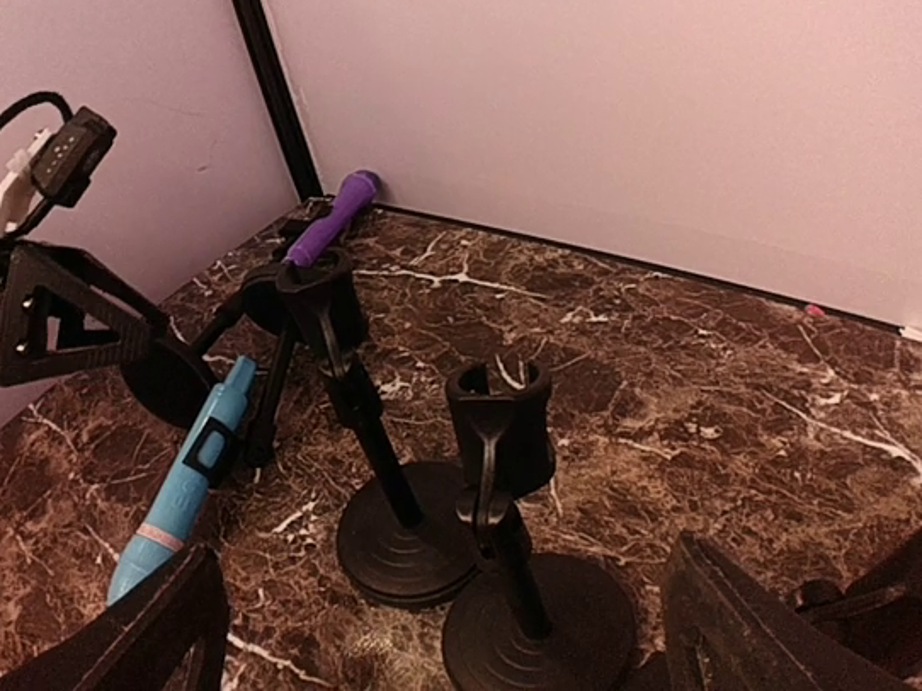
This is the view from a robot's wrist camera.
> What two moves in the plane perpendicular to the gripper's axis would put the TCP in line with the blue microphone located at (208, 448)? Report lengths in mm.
180 millimetres left / 200 millimetres down
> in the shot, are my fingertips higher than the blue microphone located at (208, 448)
no
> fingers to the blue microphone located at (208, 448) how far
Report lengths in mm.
368 millimetres
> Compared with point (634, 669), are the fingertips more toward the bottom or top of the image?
top
